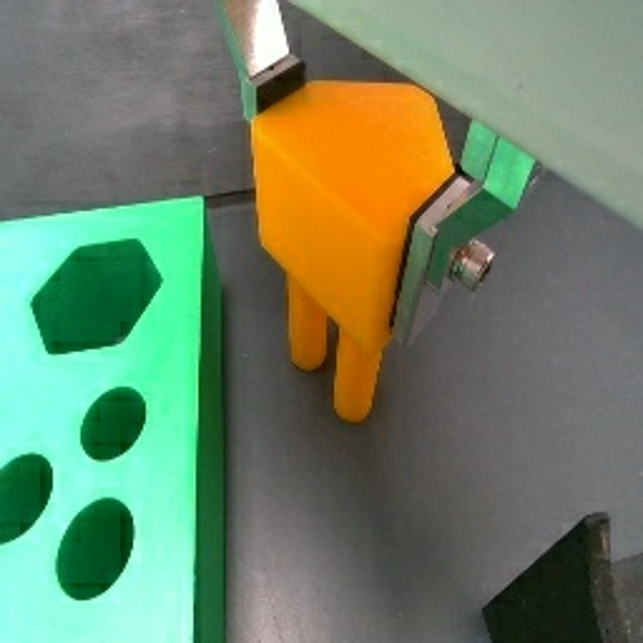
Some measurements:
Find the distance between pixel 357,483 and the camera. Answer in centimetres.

18 centimetres

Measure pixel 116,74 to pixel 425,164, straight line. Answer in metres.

0.22 metres

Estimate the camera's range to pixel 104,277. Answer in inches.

8 inches

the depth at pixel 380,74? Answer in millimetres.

269 millimetres

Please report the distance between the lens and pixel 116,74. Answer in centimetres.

25 centimetres

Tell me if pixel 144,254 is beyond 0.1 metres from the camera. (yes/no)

yes

